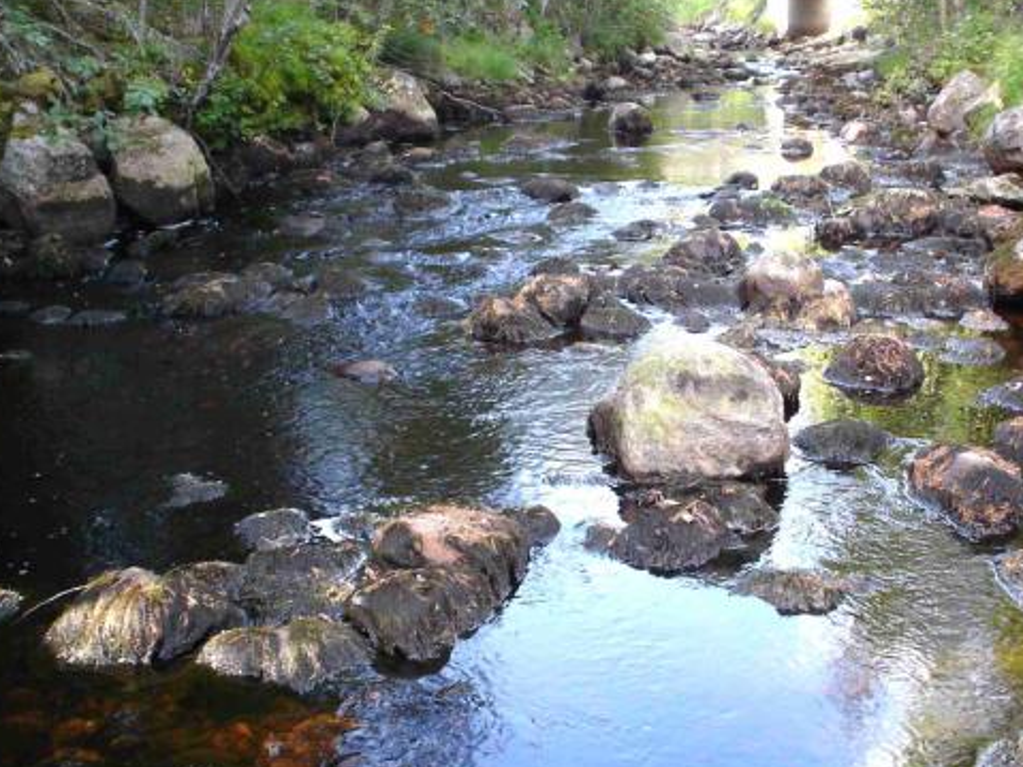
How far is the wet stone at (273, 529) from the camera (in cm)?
626.2
